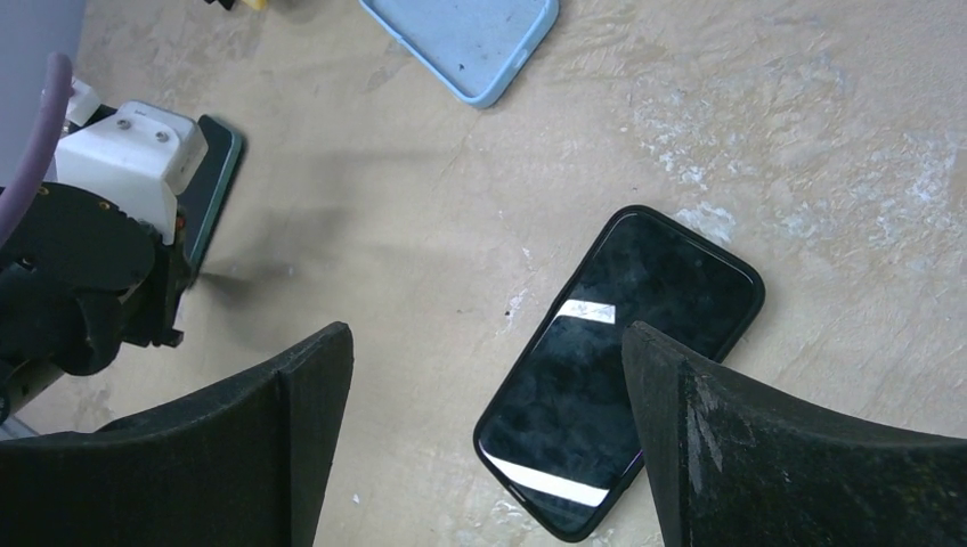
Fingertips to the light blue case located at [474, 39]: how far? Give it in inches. Looks like 8.4in.
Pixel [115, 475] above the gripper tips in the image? No.
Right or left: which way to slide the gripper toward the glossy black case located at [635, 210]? Right, that's it.
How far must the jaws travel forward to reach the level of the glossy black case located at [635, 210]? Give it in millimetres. About 84mm, forward only.
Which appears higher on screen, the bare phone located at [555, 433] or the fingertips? In the shot, the fingertips appear higher than the bare phone located at [555, 433].
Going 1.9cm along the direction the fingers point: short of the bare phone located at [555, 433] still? No
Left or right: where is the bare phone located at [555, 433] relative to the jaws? Hmm, right.
